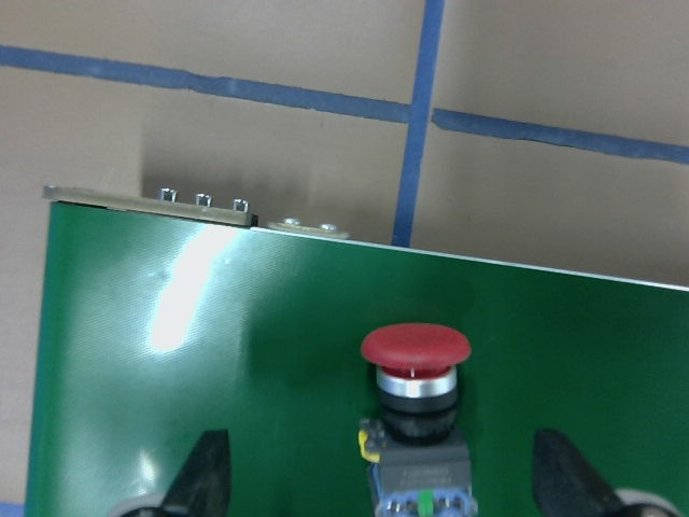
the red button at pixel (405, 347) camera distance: 0.19 meters
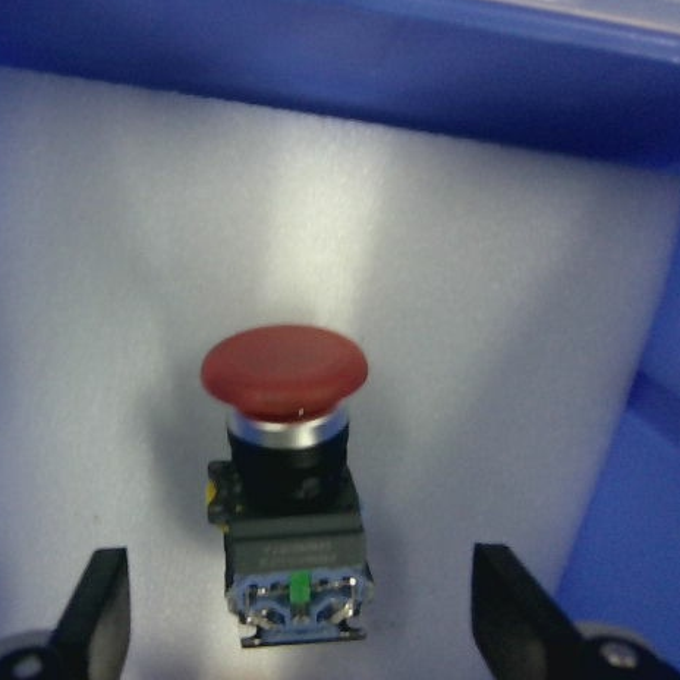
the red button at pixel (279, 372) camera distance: 0.16 meters
